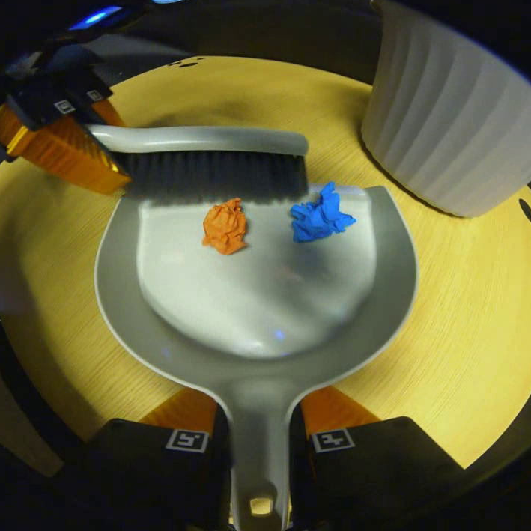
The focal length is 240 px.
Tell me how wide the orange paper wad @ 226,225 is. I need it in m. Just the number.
0.03
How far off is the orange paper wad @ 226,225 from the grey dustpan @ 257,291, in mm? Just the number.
61
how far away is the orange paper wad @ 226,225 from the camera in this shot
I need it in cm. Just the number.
18
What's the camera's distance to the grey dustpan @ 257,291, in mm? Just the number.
179
